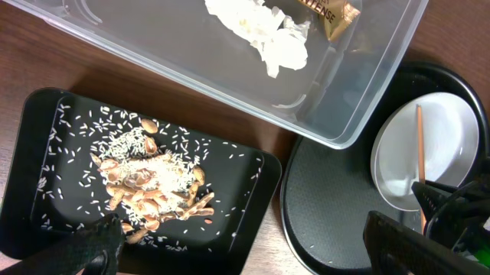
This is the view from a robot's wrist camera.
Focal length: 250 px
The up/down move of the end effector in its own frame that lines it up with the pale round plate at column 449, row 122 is 7.6 cm down.
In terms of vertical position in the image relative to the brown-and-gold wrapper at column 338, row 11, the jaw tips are further down.
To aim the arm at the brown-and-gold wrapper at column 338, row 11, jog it 10.5 cm right and 7.8 cm up.
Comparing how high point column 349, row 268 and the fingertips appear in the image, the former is lower.
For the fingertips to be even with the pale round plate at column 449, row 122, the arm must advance 28.6 cm.
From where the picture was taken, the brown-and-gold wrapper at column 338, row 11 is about 28.0 cm away.
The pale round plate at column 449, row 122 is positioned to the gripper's right.
